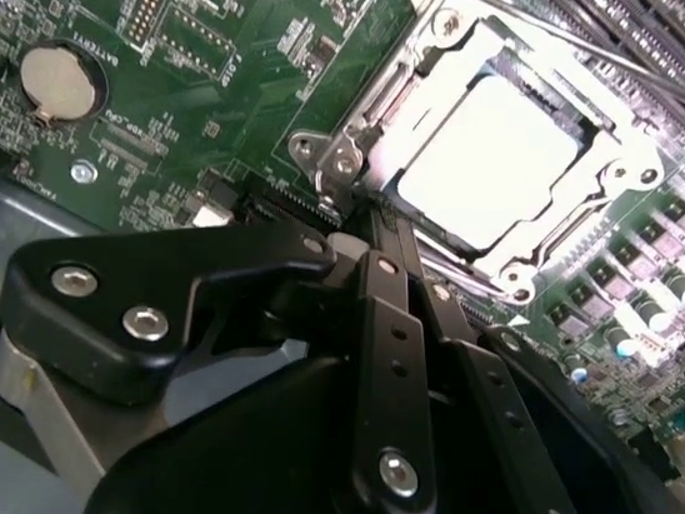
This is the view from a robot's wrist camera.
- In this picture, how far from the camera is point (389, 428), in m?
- 0.071 metres
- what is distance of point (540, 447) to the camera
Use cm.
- 8.2 centimetres
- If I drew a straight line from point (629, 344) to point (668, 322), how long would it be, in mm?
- 15 millimetres
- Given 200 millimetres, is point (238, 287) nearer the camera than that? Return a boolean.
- true
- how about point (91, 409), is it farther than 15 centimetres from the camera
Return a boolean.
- false
